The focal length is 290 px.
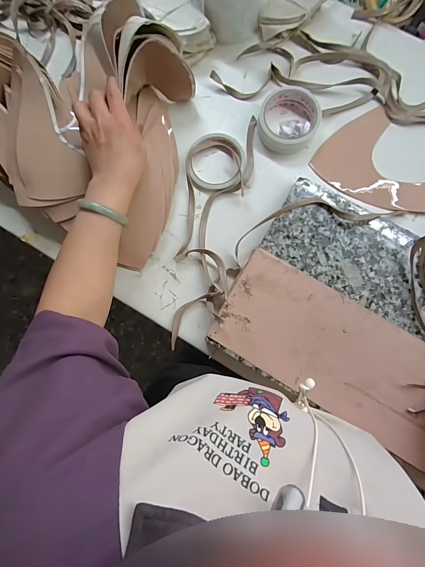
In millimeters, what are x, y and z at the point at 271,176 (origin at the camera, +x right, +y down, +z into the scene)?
(93, -169, 458)

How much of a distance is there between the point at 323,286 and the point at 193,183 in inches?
9.90

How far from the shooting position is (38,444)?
19.0cm

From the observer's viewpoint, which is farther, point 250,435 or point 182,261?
point 182,261

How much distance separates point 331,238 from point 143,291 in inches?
11.40

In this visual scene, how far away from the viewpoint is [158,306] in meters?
0.44

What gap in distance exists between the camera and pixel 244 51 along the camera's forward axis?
18.58 inches

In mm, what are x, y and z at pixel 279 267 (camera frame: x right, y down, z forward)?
(95, -24, 416)

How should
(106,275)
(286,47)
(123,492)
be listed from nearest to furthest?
1. (123,492)
2. (106,275)
3. (286,47)

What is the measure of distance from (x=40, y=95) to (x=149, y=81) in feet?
0.54

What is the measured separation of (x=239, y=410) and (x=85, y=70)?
0.54 metres

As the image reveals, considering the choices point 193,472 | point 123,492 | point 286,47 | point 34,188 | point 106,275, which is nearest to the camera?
point 123,492

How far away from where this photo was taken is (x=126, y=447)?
19.7cm

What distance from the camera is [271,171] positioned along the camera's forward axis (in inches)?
18.07

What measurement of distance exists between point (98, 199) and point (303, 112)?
347mm

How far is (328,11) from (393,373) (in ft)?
1.88

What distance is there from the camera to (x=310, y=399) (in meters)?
0.40

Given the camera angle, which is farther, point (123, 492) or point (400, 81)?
point (400, 81)

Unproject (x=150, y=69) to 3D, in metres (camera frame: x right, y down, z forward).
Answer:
(-0.096, -0.329, 0.447)

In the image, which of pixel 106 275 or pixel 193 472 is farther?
pixel 106 275

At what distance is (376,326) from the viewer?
399 millimetres

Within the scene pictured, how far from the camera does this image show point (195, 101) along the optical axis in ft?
1.56

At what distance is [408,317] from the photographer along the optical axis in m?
0.40
